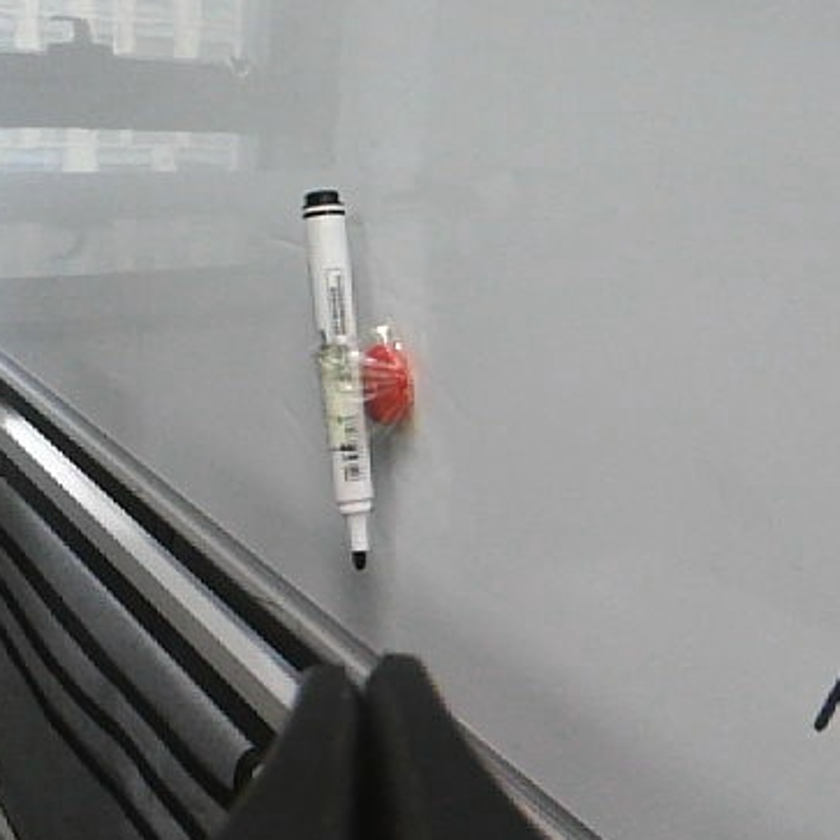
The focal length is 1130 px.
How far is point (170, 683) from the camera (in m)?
0.620
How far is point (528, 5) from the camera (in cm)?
32.6
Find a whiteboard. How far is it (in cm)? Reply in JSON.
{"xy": [720, 195], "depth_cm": 27.9}
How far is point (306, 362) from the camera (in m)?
0.455
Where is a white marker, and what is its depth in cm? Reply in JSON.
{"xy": [329, 271], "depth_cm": 39.6}
